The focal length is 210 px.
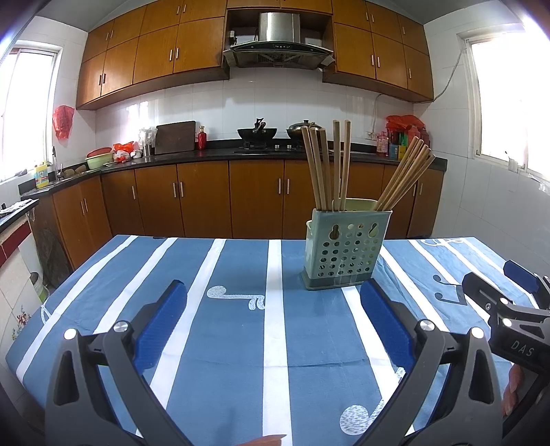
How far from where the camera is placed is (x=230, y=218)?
1519mm

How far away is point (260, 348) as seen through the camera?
0.763 ft

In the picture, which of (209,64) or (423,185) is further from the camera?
(423,185)

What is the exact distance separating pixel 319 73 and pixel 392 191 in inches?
76.87

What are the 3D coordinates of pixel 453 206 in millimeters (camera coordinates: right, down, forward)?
(1611, -155, 1385)

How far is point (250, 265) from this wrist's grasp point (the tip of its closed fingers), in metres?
0.288

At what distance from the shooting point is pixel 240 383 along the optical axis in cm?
18.3

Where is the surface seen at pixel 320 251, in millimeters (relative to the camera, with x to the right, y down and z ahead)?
(70, 42, 315)

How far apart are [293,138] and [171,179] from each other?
97.7 centimetres

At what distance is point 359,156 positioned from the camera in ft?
4.729

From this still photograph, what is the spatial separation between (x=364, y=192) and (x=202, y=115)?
1.583 meters

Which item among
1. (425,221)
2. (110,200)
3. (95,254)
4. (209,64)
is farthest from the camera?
(425,221)

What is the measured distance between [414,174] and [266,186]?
123.4cm

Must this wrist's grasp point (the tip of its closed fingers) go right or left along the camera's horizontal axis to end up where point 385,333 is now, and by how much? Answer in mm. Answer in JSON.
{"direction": "right", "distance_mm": 52}

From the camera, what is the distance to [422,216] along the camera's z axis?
1617 mm

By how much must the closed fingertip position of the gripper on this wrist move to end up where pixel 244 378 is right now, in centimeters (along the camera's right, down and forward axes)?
(-3.4, 14.0, 6.0)

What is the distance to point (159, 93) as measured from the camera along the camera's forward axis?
1568mm

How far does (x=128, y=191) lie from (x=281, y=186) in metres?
1.203

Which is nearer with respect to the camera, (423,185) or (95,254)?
(95,254)

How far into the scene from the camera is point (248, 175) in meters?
1.406

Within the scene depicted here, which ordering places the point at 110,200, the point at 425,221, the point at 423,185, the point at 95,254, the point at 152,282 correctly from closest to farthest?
the point at 152,282 < the point at 95,254 < the point at 110,200 < the point at 423,185 < the point at 425,221

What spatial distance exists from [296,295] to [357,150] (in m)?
1.970

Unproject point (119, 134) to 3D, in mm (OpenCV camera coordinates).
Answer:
(-1665, -965, 1665)

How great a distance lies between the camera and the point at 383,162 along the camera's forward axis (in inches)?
56.10

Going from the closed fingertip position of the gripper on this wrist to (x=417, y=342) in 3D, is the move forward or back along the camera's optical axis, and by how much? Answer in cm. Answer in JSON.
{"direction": "back", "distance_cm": 7.2}

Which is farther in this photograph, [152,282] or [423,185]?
[423,185]

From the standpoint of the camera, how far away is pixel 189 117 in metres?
1.701
